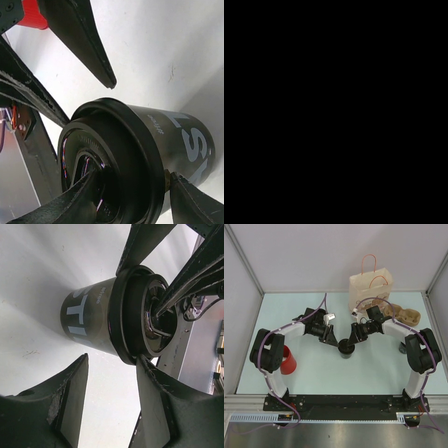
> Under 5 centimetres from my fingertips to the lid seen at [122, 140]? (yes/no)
yes
